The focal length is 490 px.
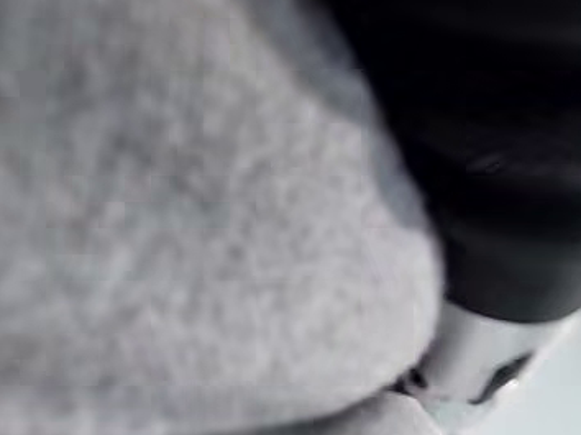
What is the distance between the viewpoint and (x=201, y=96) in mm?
62

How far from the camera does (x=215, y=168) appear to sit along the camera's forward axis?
0.06 metres

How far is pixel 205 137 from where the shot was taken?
6.3 cm

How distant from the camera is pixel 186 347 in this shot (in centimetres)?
6.2

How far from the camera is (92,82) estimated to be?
0.06 meters

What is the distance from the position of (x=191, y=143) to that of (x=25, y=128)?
18 millimetres

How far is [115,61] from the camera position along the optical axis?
5.7cm

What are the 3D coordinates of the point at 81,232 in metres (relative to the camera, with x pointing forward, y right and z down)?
(0.056, -0.024, 0.002)

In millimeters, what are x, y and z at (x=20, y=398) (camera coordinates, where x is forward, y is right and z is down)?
(53, -31, 20)

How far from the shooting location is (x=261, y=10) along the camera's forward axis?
0.211ft

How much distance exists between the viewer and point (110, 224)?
0.06 m

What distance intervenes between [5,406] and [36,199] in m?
0.02

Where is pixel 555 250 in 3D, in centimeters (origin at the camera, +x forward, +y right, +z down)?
(5.9, 3.1, 0.4)

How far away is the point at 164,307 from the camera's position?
6.0cm
